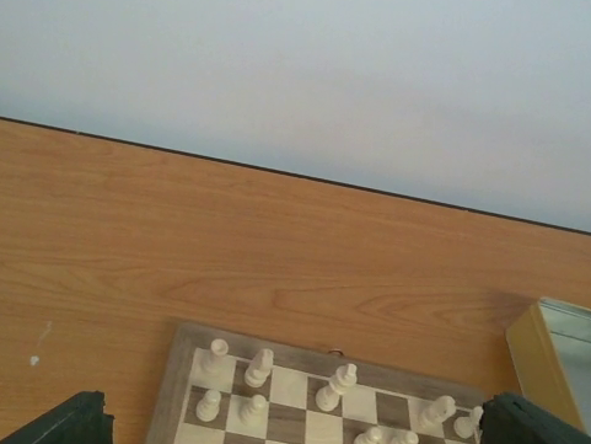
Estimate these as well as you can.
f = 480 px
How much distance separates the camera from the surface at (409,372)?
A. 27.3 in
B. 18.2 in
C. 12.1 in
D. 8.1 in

B

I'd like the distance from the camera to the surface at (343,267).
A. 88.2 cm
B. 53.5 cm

B

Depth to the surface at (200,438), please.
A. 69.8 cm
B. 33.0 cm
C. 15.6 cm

B

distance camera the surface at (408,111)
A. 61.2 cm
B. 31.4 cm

A

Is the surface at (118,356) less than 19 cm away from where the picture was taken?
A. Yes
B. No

B

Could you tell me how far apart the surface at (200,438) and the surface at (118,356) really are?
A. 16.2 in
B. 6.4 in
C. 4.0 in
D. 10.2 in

C

